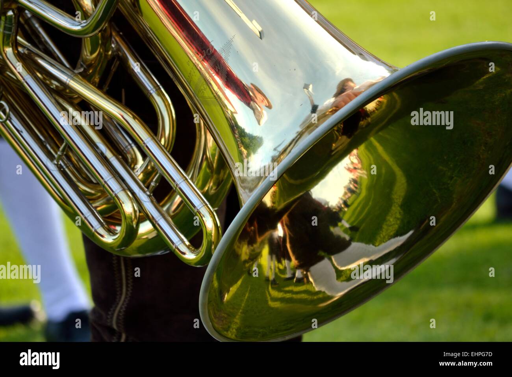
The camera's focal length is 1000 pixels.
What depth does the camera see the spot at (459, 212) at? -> about 2.01 metres
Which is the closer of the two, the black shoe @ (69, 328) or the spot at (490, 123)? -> the spot at (490, 123)
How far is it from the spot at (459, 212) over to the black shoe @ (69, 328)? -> about 1.52 metres
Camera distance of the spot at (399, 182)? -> about 2.02 metres
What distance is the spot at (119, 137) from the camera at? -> about 2.14 metres
